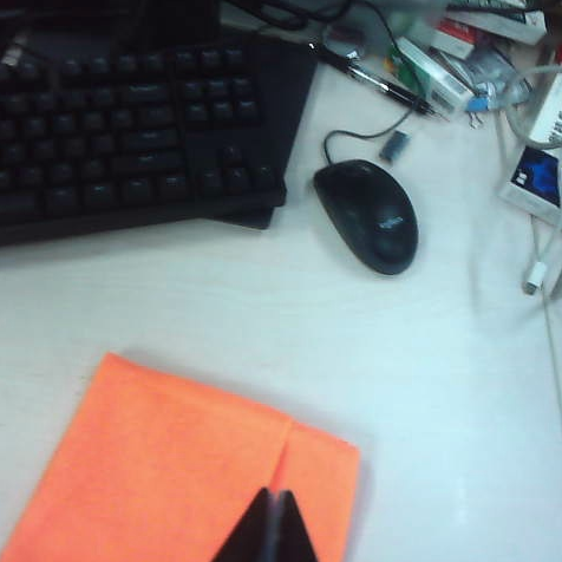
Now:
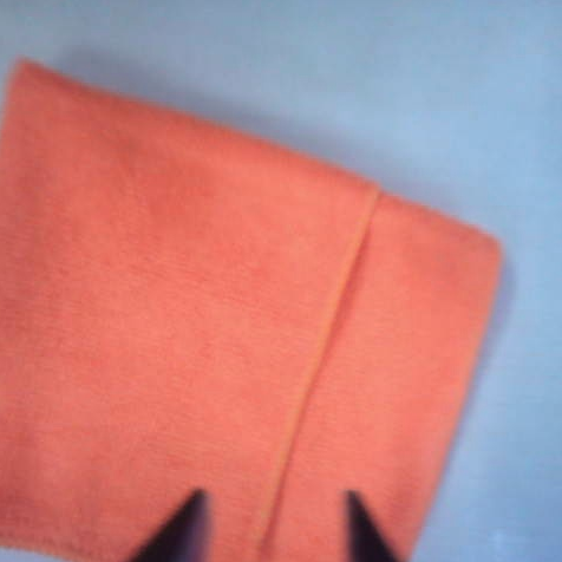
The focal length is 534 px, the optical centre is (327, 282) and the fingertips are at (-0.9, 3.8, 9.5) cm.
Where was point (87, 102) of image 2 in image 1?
[141, 374]
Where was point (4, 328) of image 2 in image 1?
[73, 500]
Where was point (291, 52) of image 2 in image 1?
[249, 349]
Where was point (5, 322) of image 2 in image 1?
[74, 497]
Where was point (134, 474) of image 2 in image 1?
out of view
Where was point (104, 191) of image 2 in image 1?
[142, 421]
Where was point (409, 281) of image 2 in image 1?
[310, 473]
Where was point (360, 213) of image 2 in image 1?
[282, 433]
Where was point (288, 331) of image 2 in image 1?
[238, 504]
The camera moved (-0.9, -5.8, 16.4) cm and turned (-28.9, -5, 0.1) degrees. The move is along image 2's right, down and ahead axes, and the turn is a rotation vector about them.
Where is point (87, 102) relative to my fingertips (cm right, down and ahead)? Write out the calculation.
In image 1: (141, 374)
Lens distortion: small
With the camera's turn undone = (141, 374) rotated by (28.9, 5, -0.1) degrees = (186, 98)
Disparity in x = 186 - 87 = 99 px
Pixels from centre = 186 - 327 = -141 px
Depth = (focal length * move right - pixels from centre * move ahead) / disparity = (534 * (-0.9) - (-141) * 16.4) / 99 = (-480.6 - (-2312.4)) / 99 = 1831.8 / 99 = 18.5 cm
Right of the camera = (x - centre x) * depth / focal length = (87 - 327) * 18.5 / 534 = -8.3 cm
Down from the camera = (y - centre y) * depth / focal length = (102 - 282) * 18.5 / 534 = -6.2 cm
Offset = (right, down, depth) - fingertips = (-8.3, -6.2, 18.5) - (-0.9, 3.8, 9.5) = (-7.4, -10.0, 9.0) cm
Between the fingers? no
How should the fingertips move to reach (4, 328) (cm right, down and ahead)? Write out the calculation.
In image 1: (73, 500)
Lens distortion: small
With the camera's turn undone = (73, 500) rotated by (28.9, 5, -0.1) degrees = (143, 217)
Disparity in x = 143 - 4 = 139 px
Pixels from centre = 143 - 327 = -184 px
Depth = (focal length * move right - pixels from centre * move ahead) / disparity = (534 * (-0.9) - (-184) * 16.4) / 139 = (-480.6 - (-3017.6)) / 139 = 2537 / 139 = 18.3 cm
Right of the camera = (x - centre x) * depth / focal length = (4 - 327) * 18.3 / 534 = -11.1 cm
Down from the camera = (y - centre y) * depth / focal length = (328 - 282) * 18.3 / 534 = 1.6 cm
Offset = (right, down, depth) - fingertips = (-11.1, 1.6, 18.3) - (-0.9, 3.8, 9.5) = (-10.2, -2.2, 8.8) cm
Between the fingers? no
